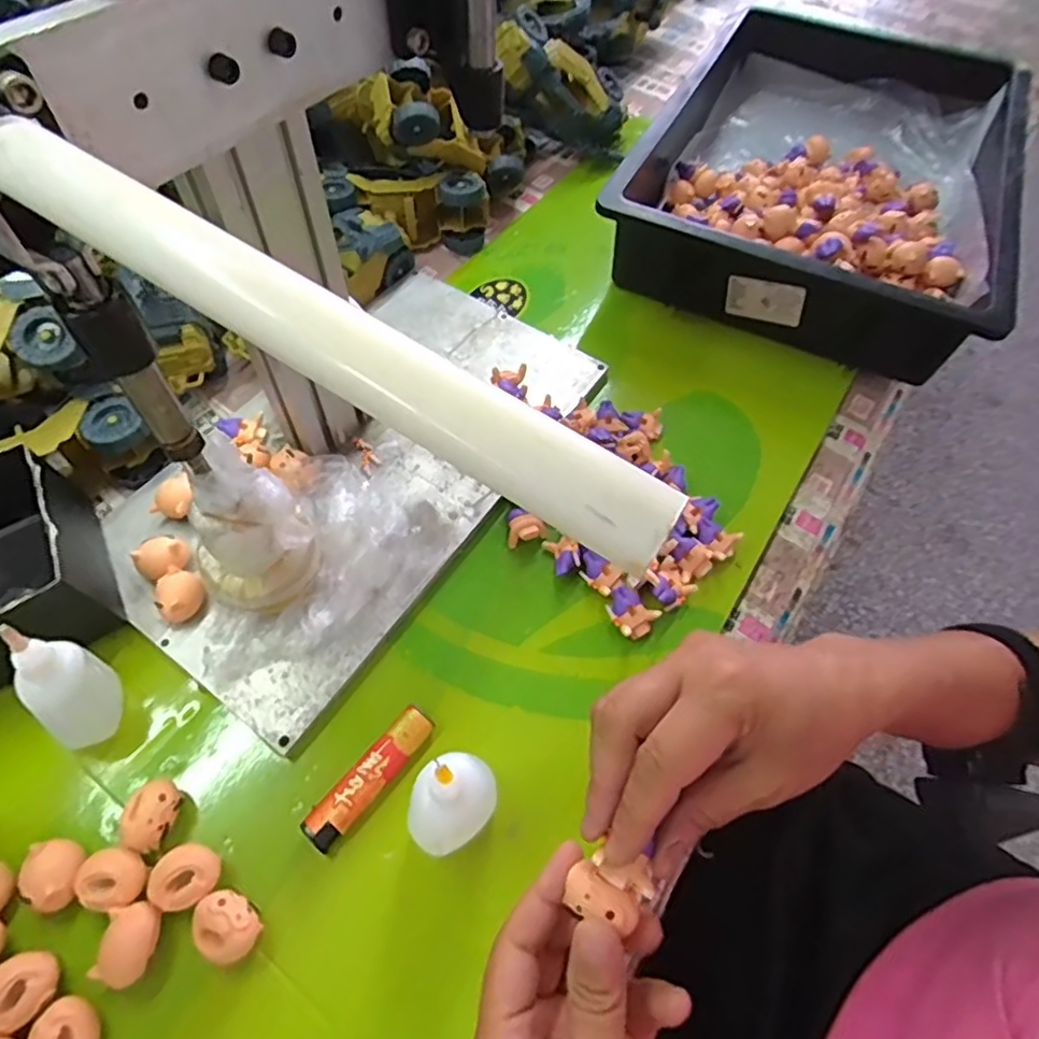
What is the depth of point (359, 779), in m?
0.36
